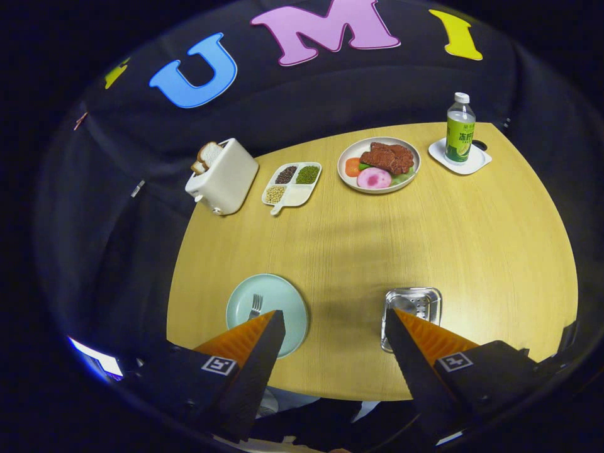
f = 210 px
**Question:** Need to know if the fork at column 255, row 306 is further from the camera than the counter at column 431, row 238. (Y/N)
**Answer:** Y.

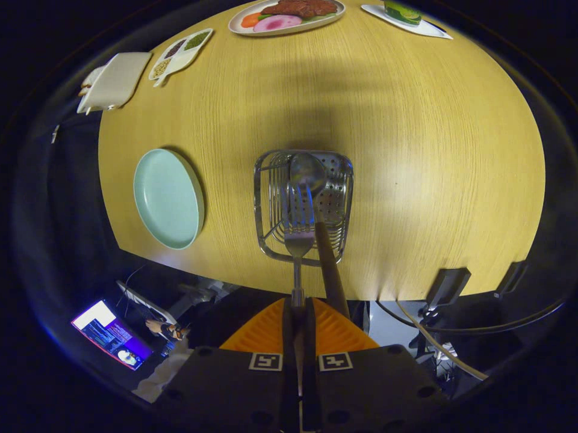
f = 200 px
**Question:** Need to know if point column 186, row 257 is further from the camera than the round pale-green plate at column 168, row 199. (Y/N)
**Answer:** Y.

